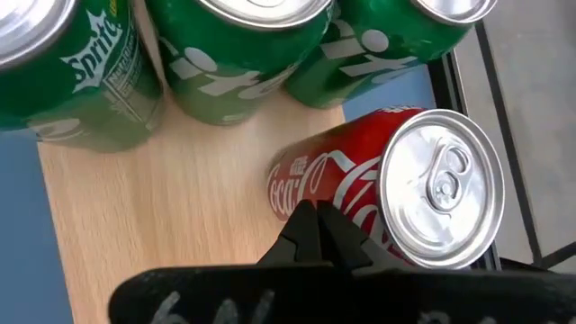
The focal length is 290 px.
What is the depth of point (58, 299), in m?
0.189
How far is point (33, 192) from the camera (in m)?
0.189
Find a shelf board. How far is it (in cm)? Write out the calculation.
Pixel: (163, 216)
Edge pixels: (57, 235), (344, 116)
Apparent size = √((344 - 57)² + (235 - 116)²) = 311 px
Real size ≈ 19.2 cm
Depth = focal length · real size / apparent size = 290 · 19.2 / 311 = 17.9 cm
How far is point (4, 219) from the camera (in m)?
0.183
